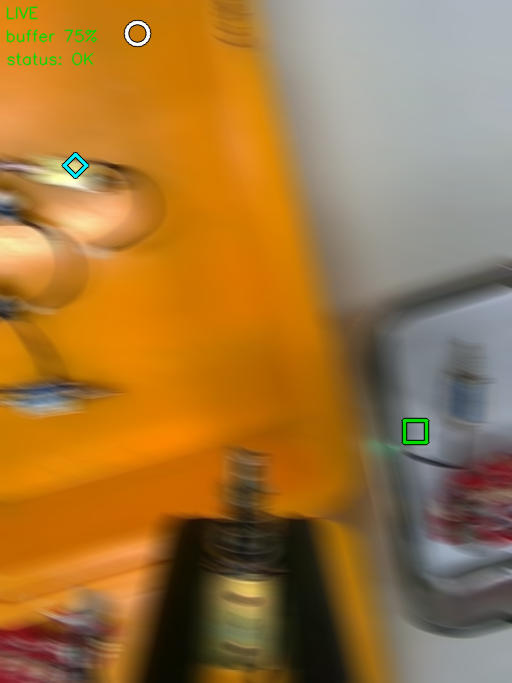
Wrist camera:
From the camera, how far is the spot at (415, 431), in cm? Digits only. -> 28.3
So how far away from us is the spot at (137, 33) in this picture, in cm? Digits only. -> 21.2
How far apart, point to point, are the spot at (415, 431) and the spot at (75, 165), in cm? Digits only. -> 26.2
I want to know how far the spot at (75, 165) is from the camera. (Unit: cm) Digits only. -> 21.0
